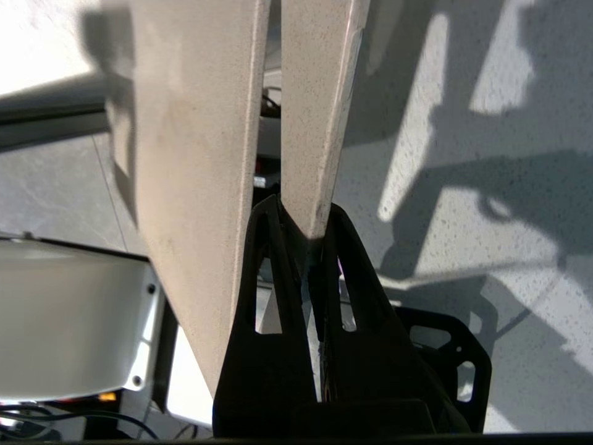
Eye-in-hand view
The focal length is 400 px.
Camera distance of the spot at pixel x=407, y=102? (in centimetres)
33.7 cm
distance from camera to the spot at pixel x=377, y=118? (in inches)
13.6 in
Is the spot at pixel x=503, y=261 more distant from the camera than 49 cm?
no
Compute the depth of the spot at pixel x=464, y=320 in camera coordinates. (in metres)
0.379 m
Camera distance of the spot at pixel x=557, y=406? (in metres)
0.373 m
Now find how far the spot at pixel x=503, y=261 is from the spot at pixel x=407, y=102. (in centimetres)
16.1 cm
